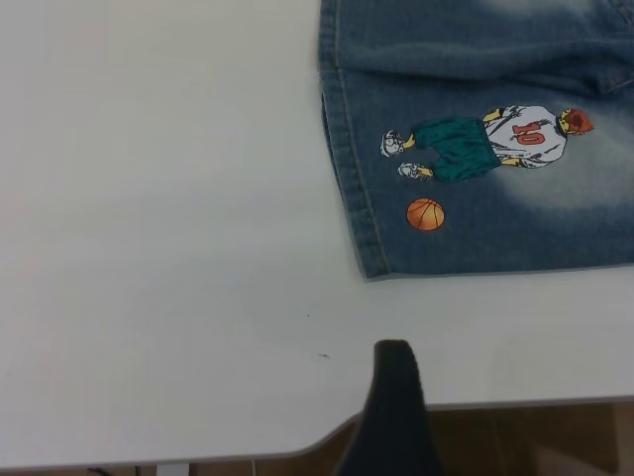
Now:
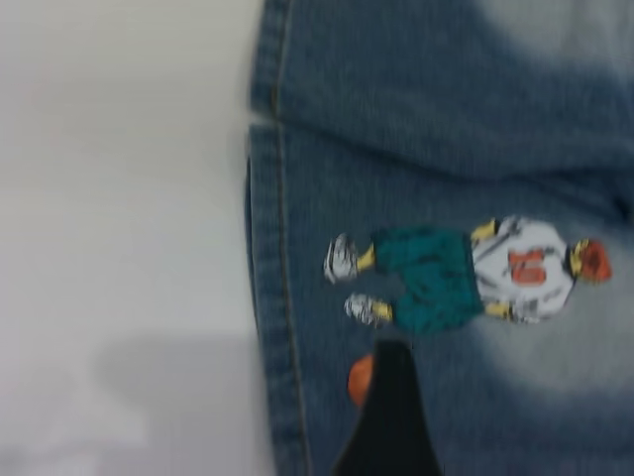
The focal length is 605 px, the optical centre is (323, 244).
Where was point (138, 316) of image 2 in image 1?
[261, 191]
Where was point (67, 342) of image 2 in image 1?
[219, 209]
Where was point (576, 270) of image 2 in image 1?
[565, 129]
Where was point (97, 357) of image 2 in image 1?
[239, 216]
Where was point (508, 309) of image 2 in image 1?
[519, 160]
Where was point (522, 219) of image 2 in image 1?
[519, 106]
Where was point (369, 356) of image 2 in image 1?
[420, 198]
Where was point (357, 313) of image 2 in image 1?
[407, 172]
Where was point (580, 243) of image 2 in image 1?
[564, 112]
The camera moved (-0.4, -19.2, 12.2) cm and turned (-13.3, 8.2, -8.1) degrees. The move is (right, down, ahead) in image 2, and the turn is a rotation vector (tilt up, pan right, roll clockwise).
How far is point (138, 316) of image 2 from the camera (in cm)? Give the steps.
Match in image 1: (261, 191)
Lens distortion: small
Corrected for the turn = (261, 191) rotated by (13.3, -8.2, 8.1) degrees = (185, 25)
Shift in y = 25 - 316 = -291 px
Pixels from centre = 25 - 244 = -219 px
Depth = (focal length * move down - pixels from centre * move ahead) / shift = (605 * (-19.2) - (-219) * 12.2) / (-291) = (-11616 - (-2671.8)) / (-291) = -8944.2 / (-291) = 30.7 cm
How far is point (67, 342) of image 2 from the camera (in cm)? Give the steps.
Match in image 1: (219, 209)
Lens distortion: small
Corrected for the turn = (219, 209) rotated by (13.3, -8.2, 8.1) degrees = (137, 37)
Shift in y = 37 - 342 = -305 px
Pixels from centre = 37 - 244 = -207 px
Depth = (focal length * move down - pixels from centre * move ahead) / shift = (605 * (-19.2) - (-207) * 12.2) / (-305) = (-11616 - (-2525.4)) / (-305) = -9090.6 / (-305) = 29.8 cm
